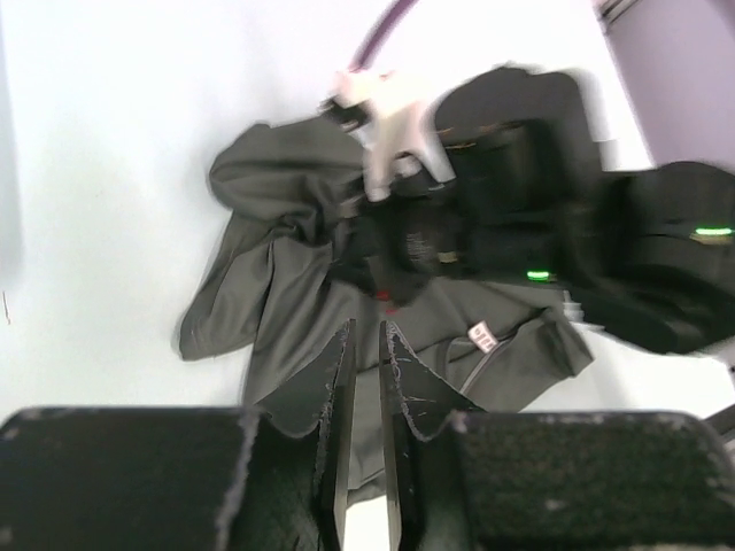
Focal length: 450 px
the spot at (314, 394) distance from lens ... 3 in
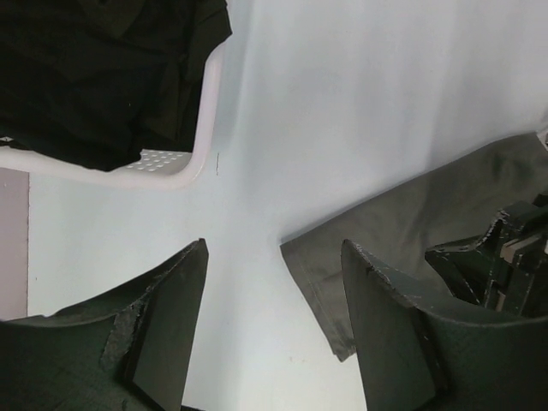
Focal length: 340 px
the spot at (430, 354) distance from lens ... 3 in
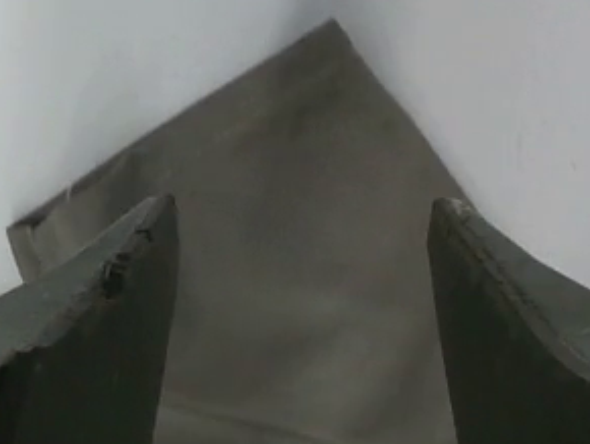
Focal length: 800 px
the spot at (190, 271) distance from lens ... 11 in
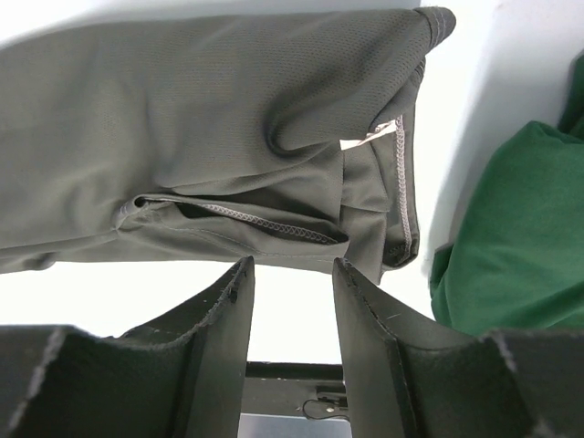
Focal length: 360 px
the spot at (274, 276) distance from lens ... 12 in
